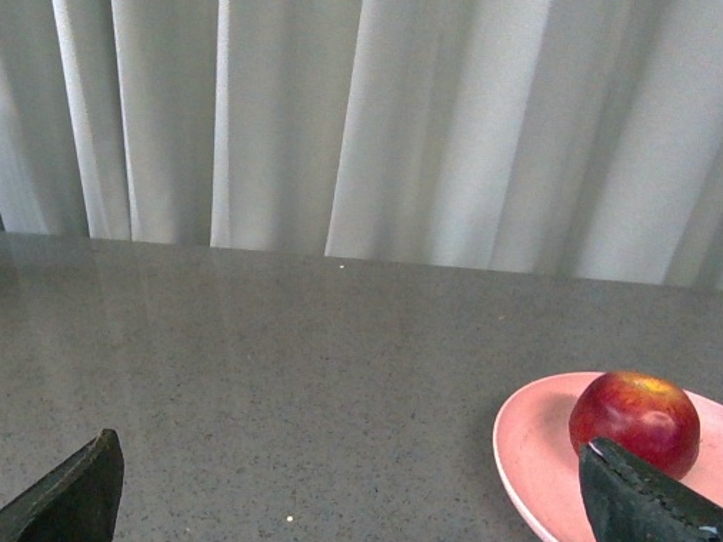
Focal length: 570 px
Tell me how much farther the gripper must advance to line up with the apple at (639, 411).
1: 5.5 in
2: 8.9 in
2
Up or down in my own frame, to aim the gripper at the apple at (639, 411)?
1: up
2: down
2
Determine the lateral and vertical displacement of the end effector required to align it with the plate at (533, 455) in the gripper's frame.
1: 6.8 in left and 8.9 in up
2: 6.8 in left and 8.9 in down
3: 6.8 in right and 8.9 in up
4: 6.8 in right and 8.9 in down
4
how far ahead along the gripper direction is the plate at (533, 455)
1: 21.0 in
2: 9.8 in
2
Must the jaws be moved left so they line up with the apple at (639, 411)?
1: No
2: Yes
1
